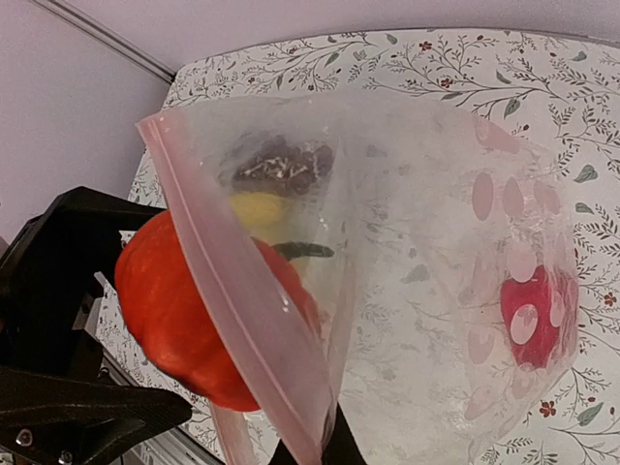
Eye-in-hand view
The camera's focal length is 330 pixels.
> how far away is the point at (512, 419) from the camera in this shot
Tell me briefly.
Along the camera's viewing axis, the point at (512, 419) is 247mm out.
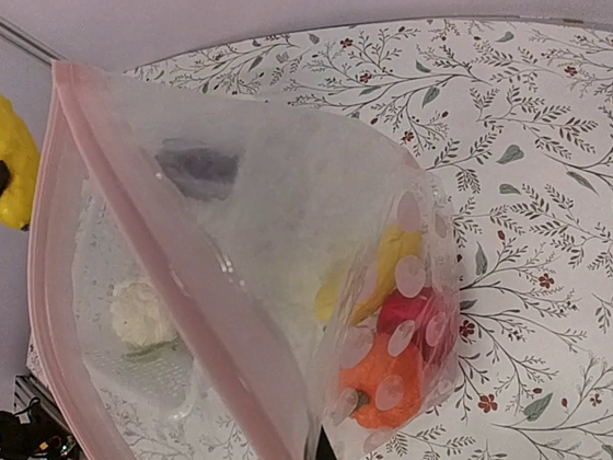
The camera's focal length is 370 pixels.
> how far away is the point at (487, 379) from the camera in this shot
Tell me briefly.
Along the camera's viewing axis, the point at (487, 379) is 301mm out.
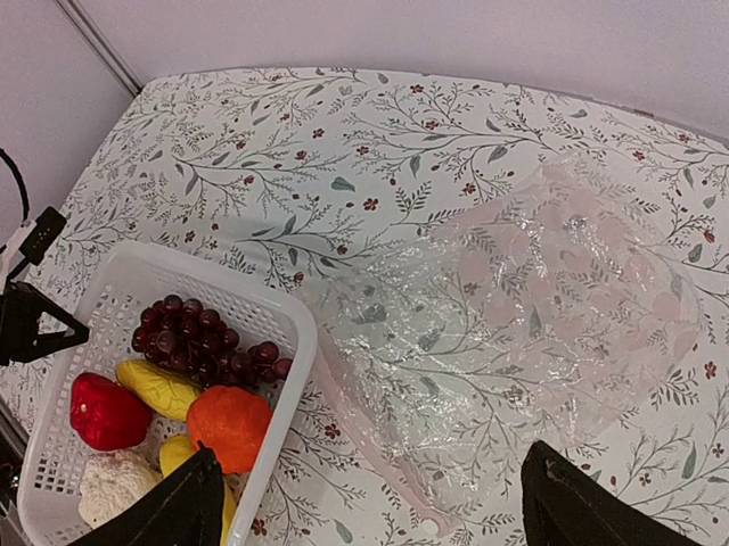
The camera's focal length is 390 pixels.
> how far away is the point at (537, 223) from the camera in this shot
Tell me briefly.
Along the camera's viewing axis, the point at (537, 223) is 366mm out.
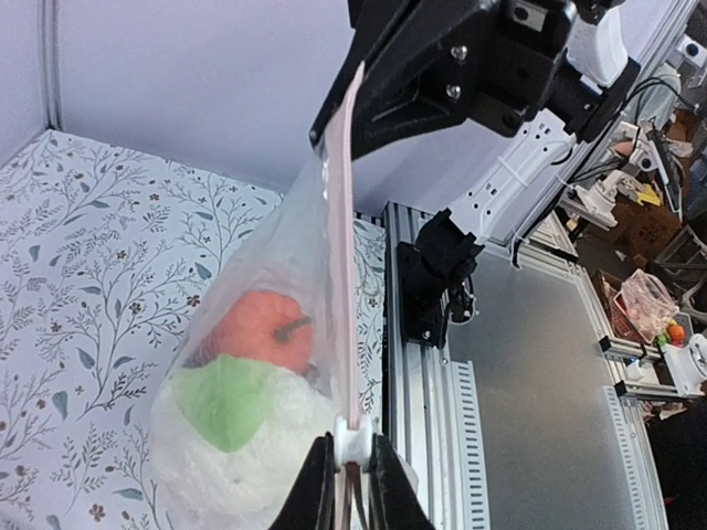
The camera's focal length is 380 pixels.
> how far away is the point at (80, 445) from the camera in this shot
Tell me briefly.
Along the camera's viewing axis, the point at (80, 445) is 279mm out.
